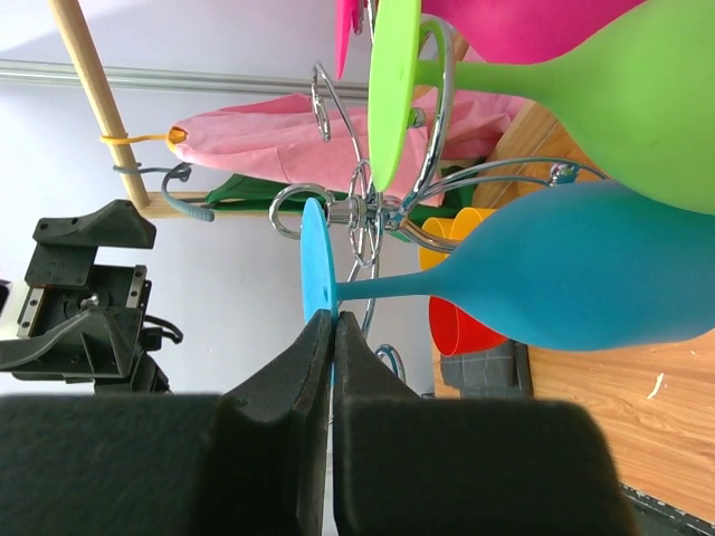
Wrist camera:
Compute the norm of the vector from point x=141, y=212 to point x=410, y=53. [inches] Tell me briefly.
The 3D distance between point x=141, y=212 and point x=410, y=53 comes to 28.6 inches.
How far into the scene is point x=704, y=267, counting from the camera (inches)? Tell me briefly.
The depth at point x=704, y=267 is 6.3 inches.
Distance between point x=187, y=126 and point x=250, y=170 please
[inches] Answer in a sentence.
Measured point to point, point x=187, y=126 and point x=250, y=170 are 9.1 inches apart.
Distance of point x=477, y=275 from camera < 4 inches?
Nope.
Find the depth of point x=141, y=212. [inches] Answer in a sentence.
From where the picture was taken, point x=141, y=212 is about 28.8 inches away.
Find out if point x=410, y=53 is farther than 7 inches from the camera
Nope.
